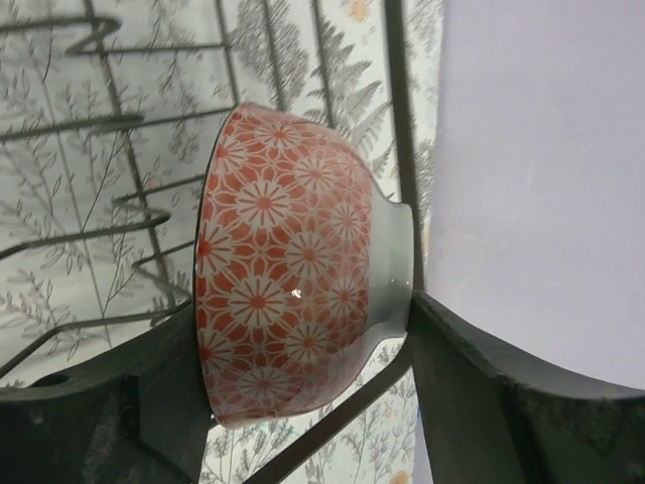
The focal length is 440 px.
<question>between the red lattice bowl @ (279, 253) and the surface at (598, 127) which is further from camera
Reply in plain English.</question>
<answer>Between the red lattice bowl @ (279, 253) and the surface at (598, 127), the object deeper in the scene is the surface at (598, 127).</answer>
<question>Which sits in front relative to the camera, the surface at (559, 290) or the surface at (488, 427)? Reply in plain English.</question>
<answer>From the camera's viewpoint, the closer of the surface at (559, 290) and the surface at (488, 427) is the surface at (488, 427).</answer>
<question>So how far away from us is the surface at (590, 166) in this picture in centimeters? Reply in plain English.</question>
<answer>The distance between the lens and the surface at (590, 166) is 31.5 cm.</answer>
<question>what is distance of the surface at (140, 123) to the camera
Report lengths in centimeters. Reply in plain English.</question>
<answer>The surface at (140, 123) lies at roughly 21.6 cm from the camera.</answer>
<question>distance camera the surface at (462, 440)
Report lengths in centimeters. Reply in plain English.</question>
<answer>The surface at (462, 440) has a depth from the camera of 9.1 cm.</answer>
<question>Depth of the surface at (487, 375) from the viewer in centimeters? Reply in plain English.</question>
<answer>The surface at (487, 375) has a depth from the camera of 7.8 cm.</answer>
